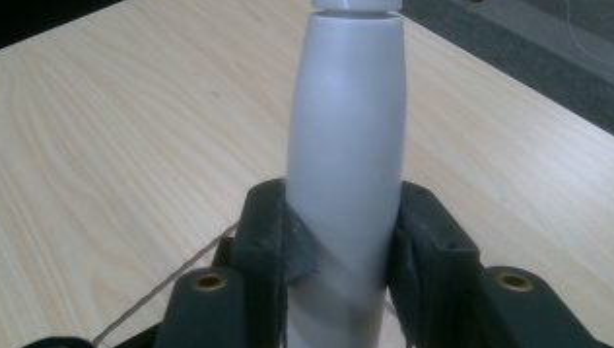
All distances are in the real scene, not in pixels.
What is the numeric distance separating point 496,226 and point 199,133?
0.724 feet

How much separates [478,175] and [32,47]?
40.7cm

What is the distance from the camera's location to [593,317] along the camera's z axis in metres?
0.239

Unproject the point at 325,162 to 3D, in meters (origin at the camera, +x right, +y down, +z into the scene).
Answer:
(0.004, -0.002, 0.082)

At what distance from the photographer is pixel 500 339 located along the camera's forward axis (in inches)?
2.39

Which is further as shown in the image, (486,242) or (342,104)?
(486,242)

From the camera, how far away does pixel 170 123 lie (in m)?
0.330

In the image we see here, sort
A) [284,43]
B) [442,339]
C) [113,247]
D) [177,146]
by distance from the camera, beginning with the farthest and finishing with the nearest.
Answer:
1. [284,43]
2. [177,146]
3. [113,247]
4. [442,339]

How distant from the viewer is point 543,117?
333mm

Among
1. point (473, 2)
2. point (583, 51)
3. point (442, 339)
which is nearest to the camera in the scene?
point (442, 339)

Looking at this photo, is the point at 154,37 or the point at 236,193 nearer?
the point at 236,193

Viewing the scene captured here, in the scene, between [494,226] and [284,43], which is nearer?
[494,226]

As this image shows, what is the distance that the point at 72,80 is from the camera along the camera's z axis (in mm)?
361

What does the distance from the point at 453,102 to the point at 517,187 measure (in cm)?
8.8

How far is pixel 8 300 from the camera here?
24.4cm

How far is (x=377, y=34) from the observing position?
0.076 m

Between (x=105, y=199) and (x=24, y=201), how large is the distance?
57 mm

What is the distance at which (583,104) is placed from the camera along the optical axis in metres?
1.151

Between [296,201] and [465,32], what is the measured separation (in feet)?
4.652

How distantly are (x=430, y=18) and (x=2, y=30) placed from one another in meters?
1.207

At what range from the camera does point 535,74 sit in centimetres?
121.9

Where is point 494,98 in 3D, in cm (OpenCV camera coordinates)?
(15.1, -6.1, 34.6)

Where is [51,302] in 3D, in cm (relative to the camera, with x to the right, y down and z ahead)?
(-15.1, 7.6, 24.3)
